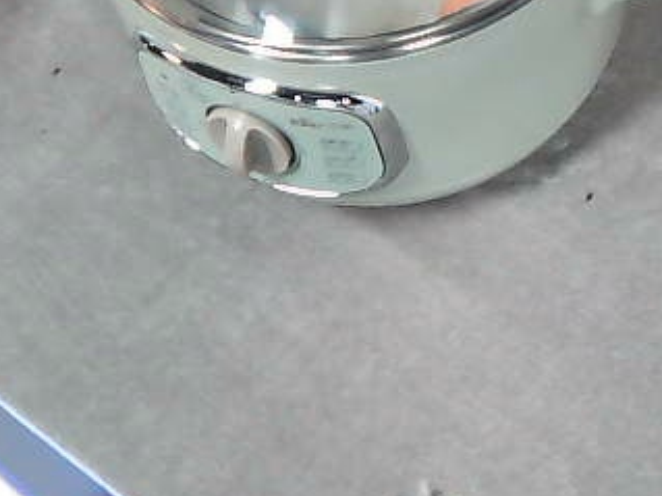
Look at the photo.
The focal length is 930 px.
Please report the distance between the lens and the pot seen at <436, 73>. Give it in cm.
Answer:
37.1
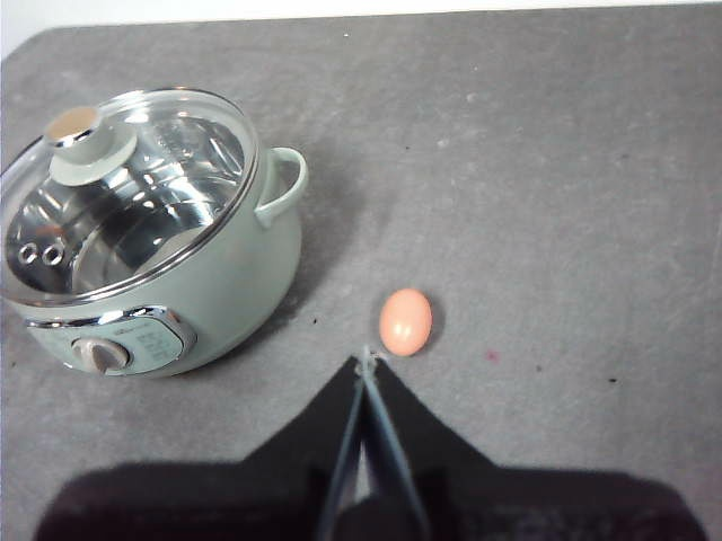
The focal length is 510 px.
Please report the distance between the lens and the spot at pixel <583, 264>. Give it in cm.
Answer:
44.5
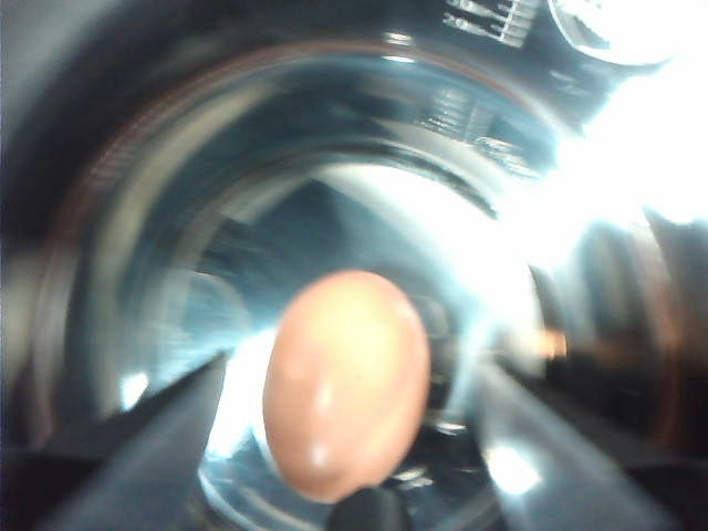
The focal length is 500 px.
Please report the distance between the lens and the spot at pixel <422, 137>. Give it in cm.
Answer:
15.4
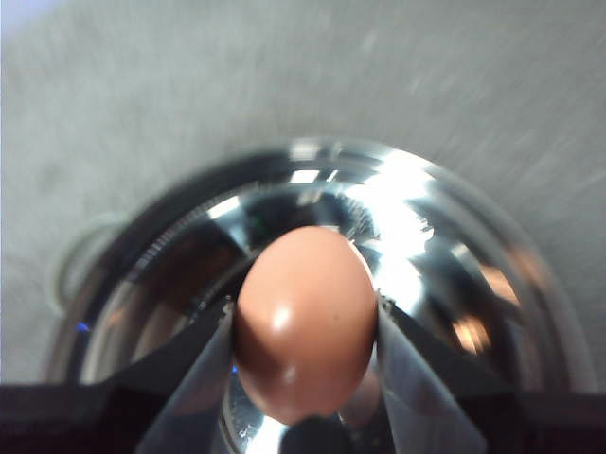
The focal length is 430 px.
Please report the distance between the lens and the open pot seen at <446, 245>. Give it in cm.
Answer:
21.8
